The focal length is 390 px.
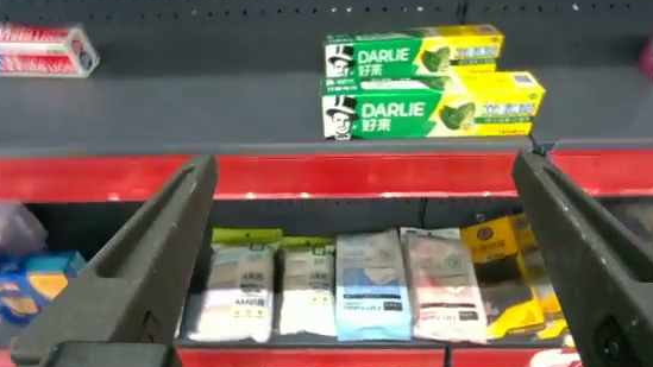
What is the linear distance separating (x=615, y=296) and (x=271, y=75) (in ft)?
1.35

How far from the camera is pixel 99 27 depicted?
22.34 inches

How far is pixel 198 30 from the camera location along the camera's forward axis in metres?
0.55

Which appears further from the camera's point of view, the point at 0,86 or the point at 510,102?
the point at 0,86

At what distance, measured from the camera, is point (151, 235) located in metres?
0.09

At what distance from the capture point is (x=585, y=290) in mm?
87

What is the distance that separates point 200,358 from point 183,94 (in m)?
0.46

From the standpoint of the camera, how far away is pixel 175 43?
20.36 inches

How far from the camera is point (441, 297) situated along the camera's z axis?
26.22 inches

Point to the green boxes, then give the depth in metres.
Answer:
(431, 100), 0.317 metres

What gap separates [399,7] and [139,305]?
1.834 ft

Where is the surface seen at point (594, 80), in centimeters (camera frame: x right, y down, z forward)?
(28.4, -11.0, 40.7)

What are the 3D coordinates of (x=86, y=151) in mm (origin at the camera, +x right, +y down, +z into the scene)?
(-212, -28, 347)

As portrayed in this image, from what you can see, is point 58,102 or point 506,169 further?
point 58,102

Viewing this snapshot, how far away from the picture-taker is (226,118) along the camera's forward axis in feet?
1.24

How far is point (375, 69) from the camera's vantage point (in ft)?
1.31

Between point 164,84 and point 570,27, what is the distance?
521 mm

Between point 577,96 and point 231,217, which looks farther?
point 231,217
